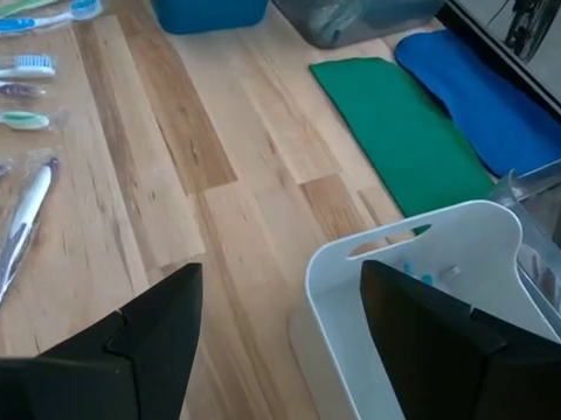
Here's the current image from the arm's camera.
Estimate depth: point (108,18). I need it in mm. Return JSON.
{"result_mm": 362}
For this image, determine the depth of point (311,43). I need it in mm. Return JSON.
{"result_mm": 398}
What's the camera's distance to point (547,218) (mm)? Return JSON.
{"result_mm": 332}
